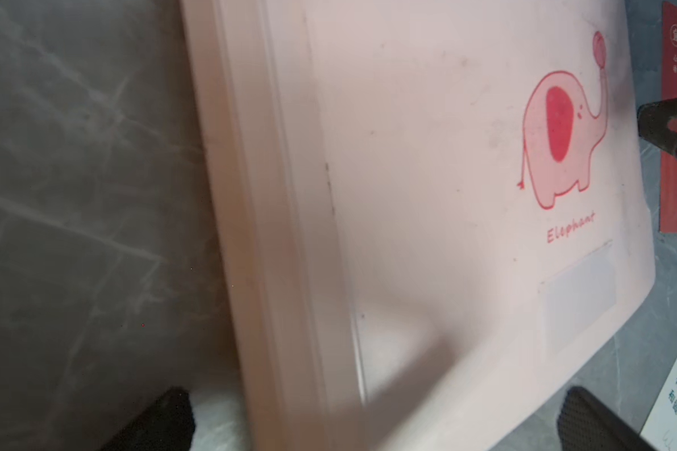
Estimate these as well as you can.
[INFO] TCP delta to the photo album at (436, 123) (m; positive means right and down and forward): (0.015, -0.057, 0.039)
